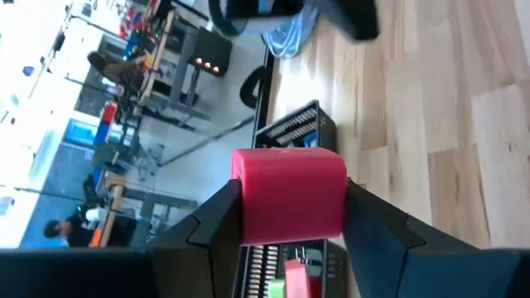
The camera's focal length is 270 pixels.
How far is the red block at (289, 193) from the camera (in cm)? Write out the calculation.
Physical size ≈ 3.7 cm
Opposite edges: (242, 197), (346, 189)
Size in pixels = sqrt((346 - 242)^2 + (197 - 189)^2) = 104 px
Distance from the camera = focal length * physical size / size in pixels = 270 * 3.7 / 104 = 9.6 cm
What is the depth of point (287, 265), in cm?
35.7
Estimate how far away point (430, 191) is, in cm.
26.4
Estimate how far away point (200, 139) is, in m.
3.75
